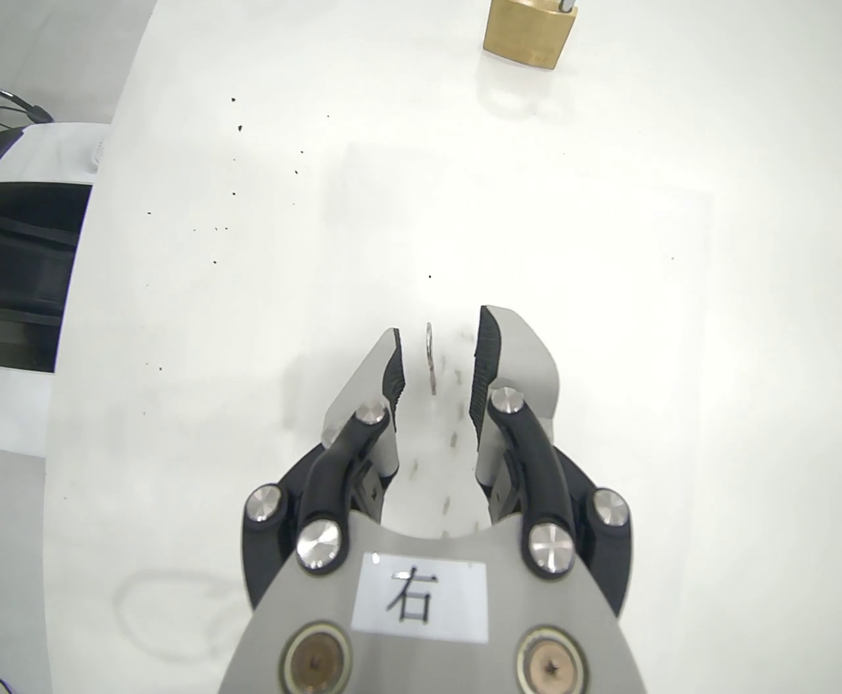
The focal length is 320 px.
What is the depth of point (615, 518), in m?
0.063
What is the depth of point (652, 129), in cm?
16.8
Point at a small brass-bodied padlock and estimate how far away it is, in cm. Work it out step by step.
Pixel: (527, 32)
Opposite edges: (487, 22), (568, 35)
Size in pixels = sqrt((568 - 487)**2 + (35 - 22)**2) = 82 px
Physical size ~ 4.4 cm
Distance = focal length * physical size / size in pixels = 320 * 4.4 / 82 = 17.2 cm
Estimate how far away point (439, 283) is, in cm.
15.2
